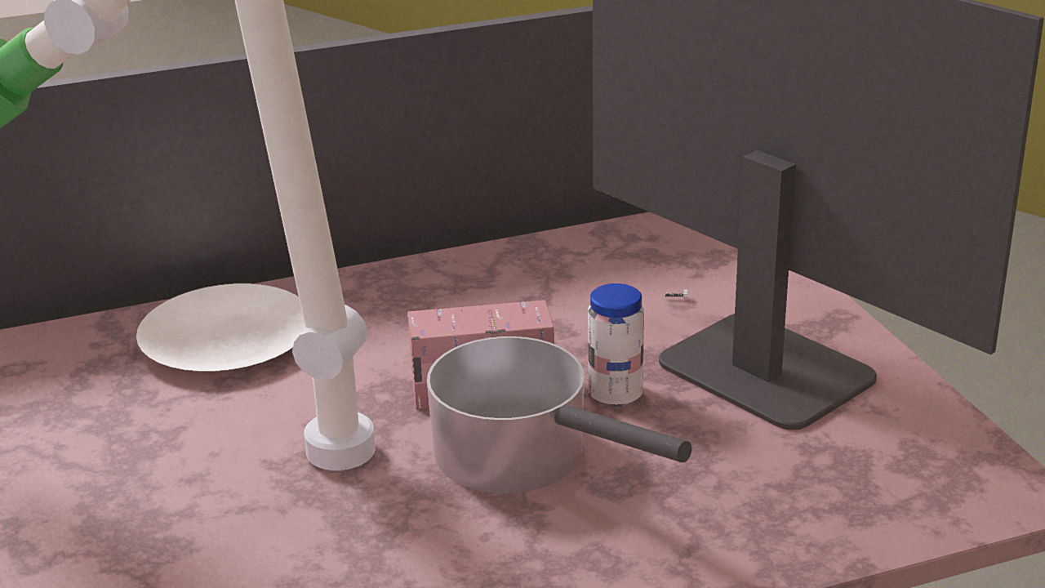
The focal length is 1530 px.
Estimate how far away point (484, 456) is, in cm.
160.8
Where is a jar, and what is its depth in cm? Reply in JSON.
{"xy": [615, 344], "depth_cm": 172.5}
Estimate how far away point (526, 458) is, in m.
1.609
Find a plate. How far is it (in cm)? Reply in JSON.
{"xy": [222, 327], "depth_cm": 194.7}
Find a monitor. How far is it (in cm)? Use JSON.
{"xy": [820, 167], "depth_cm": 165.2}
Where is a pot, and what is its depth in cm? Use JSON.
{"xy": [519, 391], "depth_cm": 175.8}
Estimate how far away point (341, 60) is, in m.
1.989
